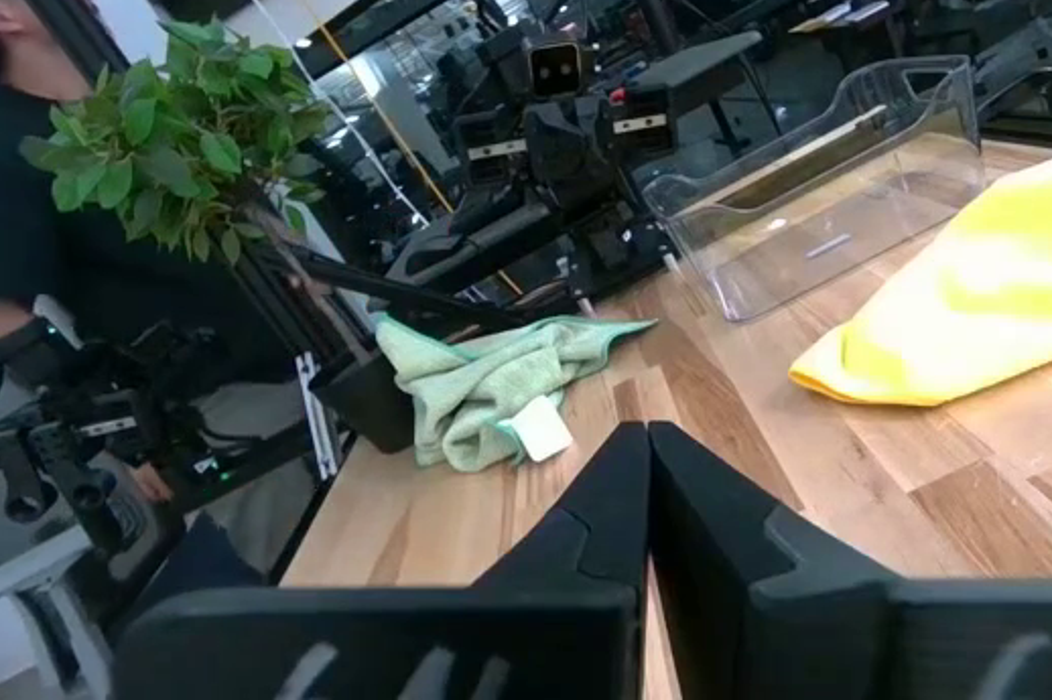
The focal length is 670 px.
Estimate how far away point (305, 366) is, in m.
0.761
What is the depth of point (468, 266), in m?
1.160
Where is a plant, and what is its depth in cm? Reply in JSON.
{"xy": [183, 120], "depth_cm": 55.0}
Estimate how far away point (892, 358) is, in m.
0.377
